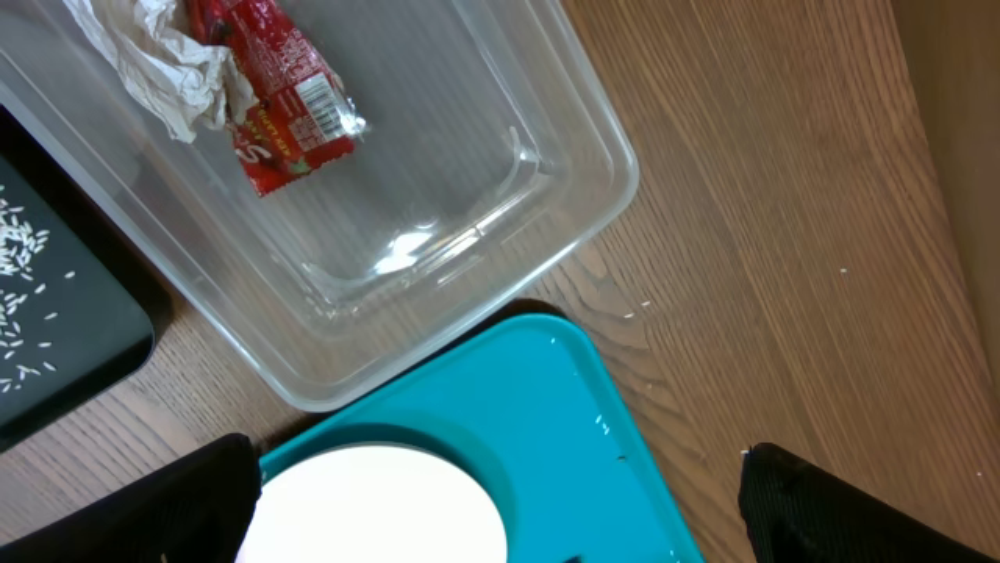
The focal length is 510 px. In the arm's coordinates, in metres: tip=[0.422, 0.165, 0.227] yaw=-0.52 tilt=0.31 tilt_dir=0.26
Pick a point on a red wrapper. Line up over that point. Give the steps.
Red wrapper: at (297, 130)
Going straight down, the gripper lands at: (418, 249)
Error right in the picture ≈ -0.061 m
Error up in the picture ≈ 0.069 m
Picture right, in the arm's axes = (cos(yaw), sin(yaw)) = (cos(-0.52), sin(-0.52)) = (0.868, -0.497)
Picture up, in the arm's axes = (-sin(yaw), cos(yaw)) = (0.497, 0.868)
Move = error right · picture right + error up · picture up = -0.061 · (0.868, -0.497) + 0.069 · (0.497, 0.868) = (-0.019, 0.090) m
Target = tip + move = (0.422, 0.165) + (-0.019, 0.090) = (0.403, 0.255) m
Distance to move = √((-0.019)² + 0.090²) = 0.092 m
Lined up before the move (within 0.02 m)? 0.092 ≥ 0.02, so no
